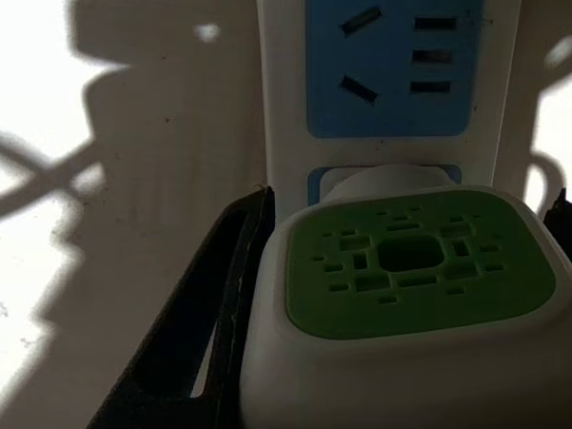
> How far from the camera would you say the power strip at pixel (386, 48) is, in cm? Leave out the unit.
12.2
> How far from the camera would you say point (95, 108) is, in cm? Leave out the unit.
15.5
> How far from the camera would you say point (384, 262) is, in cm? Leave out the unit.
8.9
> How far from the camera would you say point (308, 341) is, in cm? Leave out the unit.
7.7
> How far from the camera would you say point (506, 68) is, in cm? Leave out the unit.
12.5
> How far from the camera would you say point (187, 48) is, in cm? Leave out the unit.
14.9
